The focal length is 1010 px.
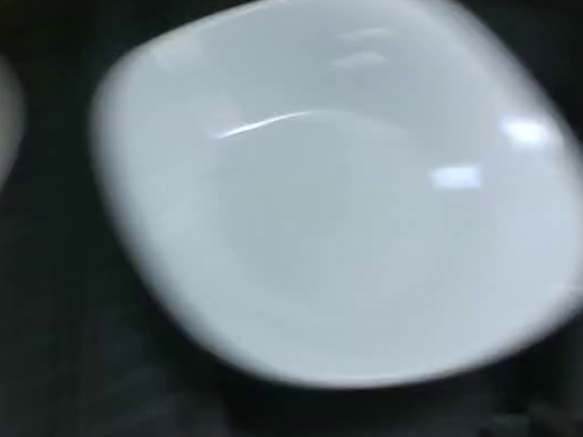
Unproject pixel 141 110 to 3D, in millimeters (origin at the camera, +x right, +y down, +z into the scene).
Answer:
(-44, -32, 295)

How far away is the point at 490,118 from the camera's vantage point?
12.14 inches

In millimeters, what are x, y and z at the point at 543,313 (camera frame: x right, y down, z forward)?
(65, 25, 273)

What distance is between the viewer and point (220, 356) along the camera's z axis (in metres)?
0.291

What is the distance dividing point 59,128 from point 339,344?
0.381 feet

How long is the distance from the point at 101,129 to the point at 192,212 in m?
0.046

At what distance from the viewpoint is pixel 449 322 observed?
0.913 feet

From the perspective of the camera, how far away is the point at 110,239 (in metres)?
0.304

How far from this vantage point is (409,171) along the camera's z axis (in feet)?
1.043

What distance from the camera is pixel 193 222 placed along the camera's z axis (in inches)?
11.71

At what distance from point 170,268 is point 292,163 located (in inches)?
2.36

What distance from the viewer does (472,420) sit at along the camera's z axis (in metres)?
0.291

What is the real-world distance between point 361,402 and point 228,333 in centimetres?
4.8

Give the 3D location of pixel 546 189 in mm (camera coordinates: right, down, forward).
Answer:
(71, -8, 296)

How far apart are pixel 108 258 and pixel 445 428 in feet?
0.356

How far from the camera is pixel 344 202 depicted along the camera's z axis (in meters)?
0.313

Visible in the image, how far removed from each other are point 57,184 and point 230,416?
0.297 ft

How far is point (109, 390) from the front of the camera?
0.282 metres
